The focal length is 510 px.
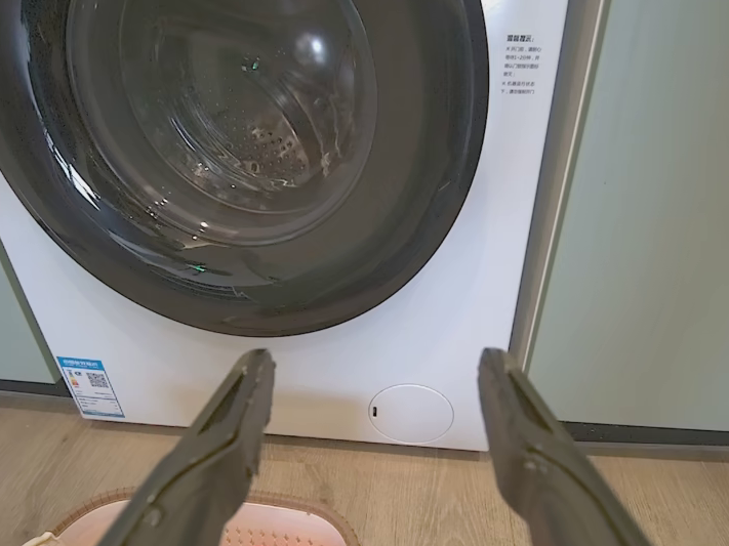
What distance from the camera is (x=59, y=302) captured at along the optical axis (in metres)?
0.636

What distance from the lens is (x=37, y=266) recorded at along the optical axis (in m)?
0.613

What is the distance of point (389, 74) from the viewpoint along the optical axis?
433mm

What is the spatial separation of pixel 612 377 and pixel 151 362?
0.593 m

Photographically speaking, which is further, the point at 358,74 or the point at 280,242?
the point at 280,242

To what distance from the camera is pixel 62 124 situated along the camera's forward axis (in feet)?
1.669

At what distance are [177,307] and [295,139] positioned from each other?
9.22 inches

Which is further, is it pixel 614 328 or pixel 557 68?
pixel 614 328

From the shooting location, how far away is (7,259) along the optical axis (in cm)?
62.2

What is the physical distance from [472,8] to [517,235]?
0.733 ft

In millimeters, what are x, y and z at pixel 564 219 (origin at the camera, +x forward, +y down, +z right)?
(526, -55, 207)

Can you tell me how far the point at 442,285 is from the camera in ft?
1.832

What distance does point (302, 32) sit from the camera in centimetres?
44.9

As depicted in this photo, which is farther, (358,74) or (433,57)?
(358,74)

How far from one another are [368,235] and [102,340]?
40.4 cm

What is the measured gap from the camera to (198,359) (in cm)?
65.8

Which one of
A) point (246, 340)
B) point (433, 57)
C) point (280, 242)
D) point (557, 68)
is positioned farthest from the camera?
point (246, 340)

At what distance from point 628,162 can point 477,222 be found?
0.510 feet

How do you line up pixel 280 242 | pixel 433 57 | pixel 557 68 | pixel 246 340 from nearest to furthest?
pixel 433 57 → pixel 557 68 → pixel 280 242 → pixel 246 340

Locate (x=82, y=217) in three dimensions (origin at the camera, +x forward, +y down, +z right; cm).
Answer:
(54.5, -5.9, -30.4)

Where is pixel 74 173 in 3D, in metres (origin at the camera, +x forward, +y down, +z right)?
(0.530, -0.104, -0.304)

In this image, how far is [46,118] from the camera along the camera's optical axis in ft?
1.644

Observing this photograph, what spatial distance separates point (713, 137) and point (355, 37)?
1.144 feet
